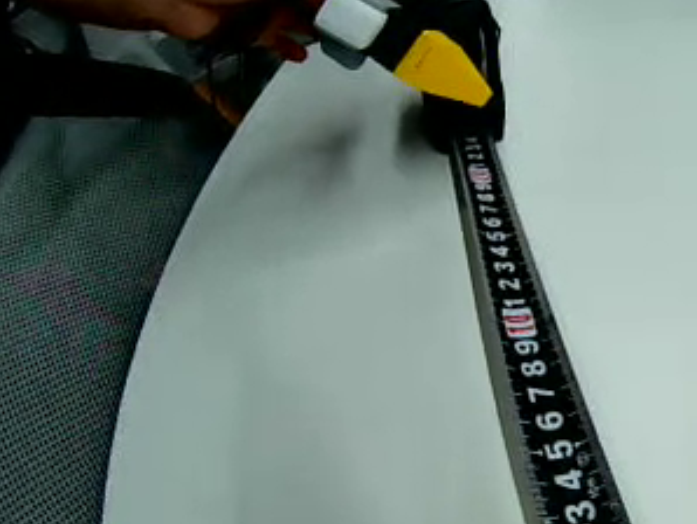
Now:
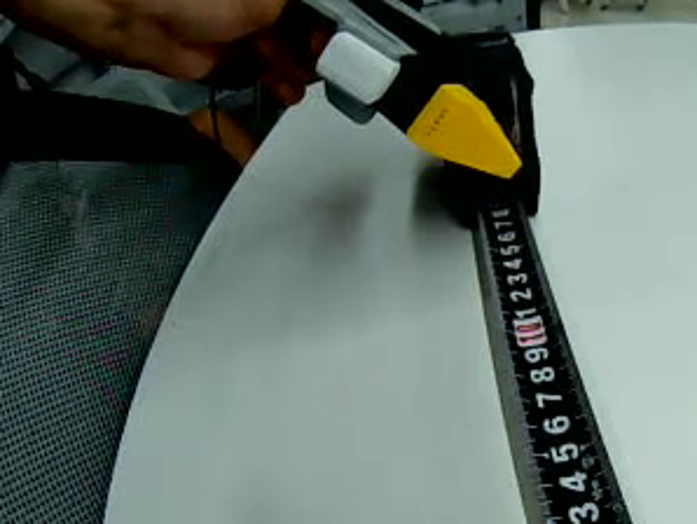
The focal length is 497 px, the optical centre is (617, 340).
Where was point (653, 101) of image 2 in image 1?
[615, 47]
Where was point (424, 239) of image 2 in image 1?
[407, 166]
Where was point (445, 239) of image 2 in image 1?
[425, 163]
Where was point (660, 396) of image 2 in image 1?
[607, 272]
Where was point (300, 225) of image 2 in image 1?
[294, 166]
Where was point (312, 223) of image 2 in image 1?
[305, 163]
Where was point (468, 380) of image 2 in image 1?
[444, 267]
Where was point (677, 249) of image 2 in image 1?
[627, 161]
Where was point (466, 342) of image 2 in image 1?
[442, 239]
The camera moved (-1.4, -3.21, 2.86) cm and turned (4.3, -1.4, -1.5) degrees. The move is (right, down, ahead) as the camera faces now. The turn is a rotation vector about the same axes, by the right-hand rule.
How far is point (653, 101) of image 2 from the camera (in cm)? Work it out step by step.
Match in image 1: (615, 47)
Lens distortion: too large to triangulate
Depth ≈ 33.9 cm
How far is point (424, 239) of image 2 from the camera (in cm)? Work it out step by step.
Match in image 1: (407, 166)
Lens distortion: too large to triangulate
Depth ≈ 22.7 cm
